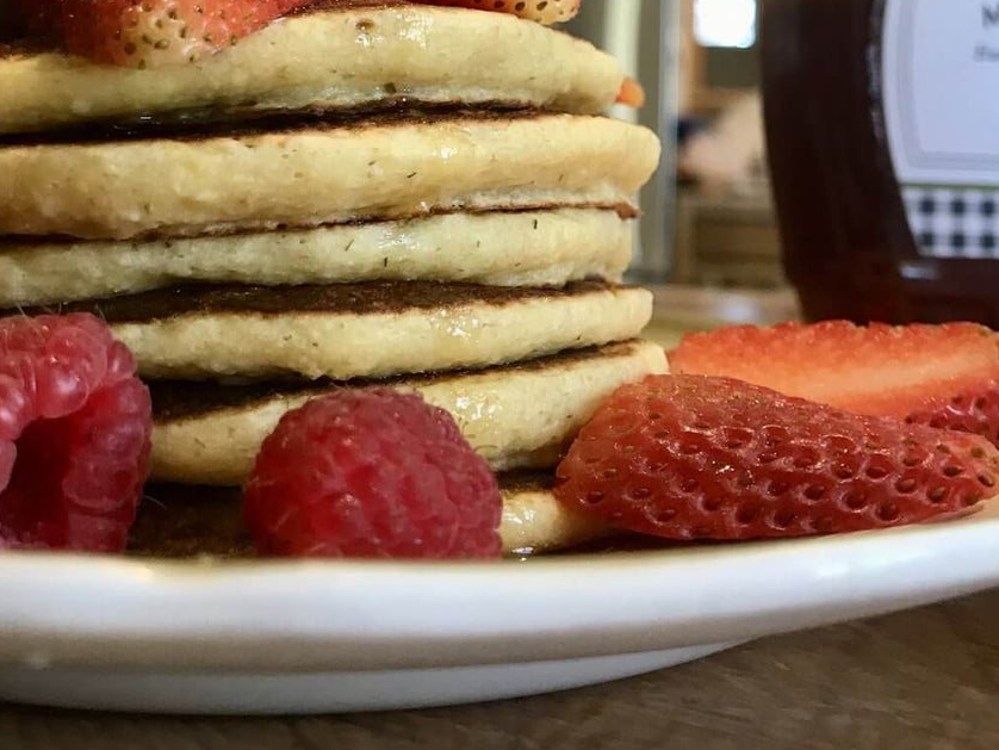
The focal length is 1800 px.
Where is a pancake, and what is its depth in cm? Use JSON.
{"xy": [472, 398], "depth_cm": 19.1}
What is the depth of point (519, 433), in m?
0.193
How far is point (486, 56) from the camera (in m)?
0.198
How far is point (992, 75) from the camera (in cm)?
26.9
